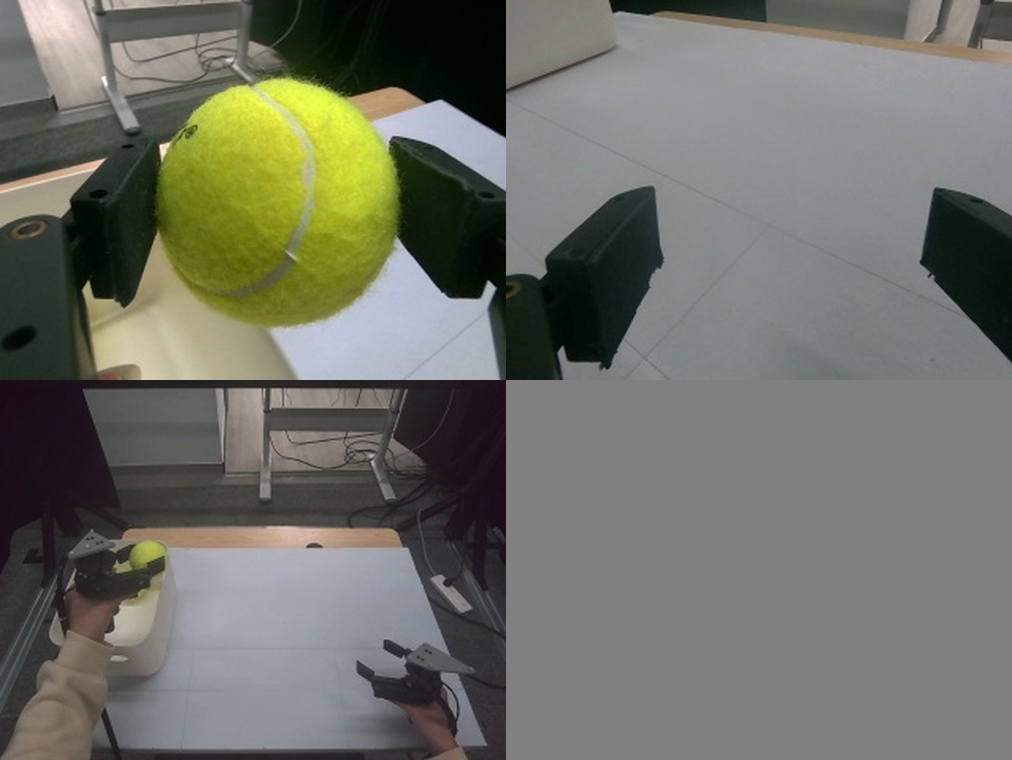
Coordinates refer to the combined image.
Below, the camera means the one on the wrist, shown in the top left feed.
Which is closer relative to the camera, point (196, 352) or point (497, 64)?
point (196, 352)

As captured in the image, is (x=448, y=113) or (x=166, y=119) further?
(x=166, y=119)

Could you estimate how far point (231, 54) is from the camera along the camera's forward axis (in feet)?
7.68

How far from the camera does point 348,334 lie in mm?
303

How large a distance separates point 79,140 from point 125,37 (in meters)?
0.52

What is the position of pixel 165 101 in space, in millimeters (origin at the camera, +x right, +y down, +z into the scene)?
(-467, -467, 1824)

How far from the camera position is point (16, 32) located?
1330 millimetres

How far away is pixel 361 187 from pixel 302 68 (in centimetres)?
211.7

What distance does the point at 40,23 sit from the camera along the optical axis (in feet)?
7.73

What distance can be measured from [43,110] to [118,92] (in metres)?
0.35

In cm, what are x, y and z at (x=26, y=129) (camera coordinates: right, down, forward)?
(-101.6, -27.2, 152.1)

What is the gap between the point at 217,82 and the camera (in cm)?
204.6

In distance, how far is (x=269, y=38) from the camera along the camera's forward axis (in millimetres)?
2084

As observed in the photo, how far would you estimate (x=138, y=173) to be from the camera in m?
0.09

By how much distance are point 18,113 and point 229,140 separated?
1.84 meters

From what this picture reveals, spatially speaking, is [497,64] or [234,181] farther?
[497,64]

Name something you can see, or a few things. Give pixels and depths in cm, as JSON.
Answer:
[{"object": "yellow tennis ball", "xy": [277, 199], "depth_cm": 7.7}]

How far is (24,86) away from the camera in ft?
4.88
